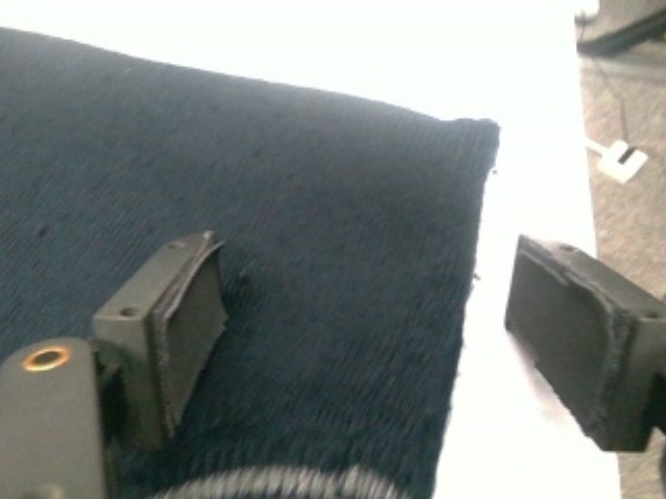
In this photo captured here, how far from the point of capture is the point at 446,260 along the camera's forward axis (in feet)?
0.345

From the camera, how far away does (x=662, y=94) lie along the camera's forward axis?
3.427ft

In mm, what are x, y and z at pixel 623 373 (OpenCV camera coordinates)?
(44, 19, 69)

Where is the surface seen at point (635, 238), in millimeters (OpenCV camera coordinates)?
(597, -23, 894)

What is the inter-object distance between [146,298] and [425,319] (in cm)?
5.5

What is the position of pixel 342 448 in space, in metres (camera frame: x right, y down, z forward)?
(0.002, 0.038, 0.087)

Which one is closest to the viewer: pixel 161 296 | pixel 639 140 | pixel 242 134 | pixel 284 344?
pixel 161 296

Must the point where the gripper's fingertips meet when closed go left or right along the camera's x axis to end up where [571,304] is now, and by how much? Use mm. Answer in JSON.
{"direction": "right", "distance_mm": 34}

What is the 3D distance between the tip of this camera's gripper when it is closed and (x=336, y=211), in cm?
2.0

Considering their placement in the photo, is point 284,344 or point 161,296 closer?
point 161,296

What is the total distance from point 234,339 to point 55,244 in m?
0.059

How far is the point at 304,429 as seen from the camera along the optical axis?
89 mm

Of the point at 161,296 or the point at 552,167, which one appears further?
the point at 552,167

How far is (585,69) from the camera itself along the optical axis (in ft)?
3.555

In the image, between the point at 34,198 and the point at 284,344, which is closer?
the point at 284,344

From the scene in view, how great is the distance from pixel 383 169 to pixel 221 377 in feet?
0.232

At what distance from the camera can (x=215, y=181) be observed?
131mm

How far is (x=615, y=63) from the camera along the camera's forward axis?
1.088 meters

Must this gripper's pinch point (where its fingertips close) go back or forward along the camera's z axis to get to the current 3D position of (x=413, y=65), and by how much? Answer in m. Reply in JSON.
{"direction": "forward", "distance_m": 0.043}

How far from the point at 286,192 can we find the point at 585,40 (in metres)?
1.296

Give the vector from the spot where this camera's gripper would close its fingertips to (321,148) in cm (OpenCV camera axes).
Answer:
(-1.1, -3.7, 2.2)

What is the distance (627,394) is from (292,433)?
0.191 feet

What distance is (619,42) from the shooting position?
1063mm

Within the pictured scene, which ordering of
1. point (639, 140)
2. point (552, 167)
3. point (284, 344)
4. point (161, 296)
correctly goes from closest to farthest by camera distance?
point (161, 296)
point (284, 344)
point (552, 167)
point (639, 140)

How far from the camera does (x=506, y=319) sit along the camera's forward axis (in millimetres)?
100

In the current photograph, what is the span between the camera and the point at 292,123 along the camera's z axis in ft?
0.466

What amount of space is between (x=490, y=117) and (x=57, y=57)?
154 mm
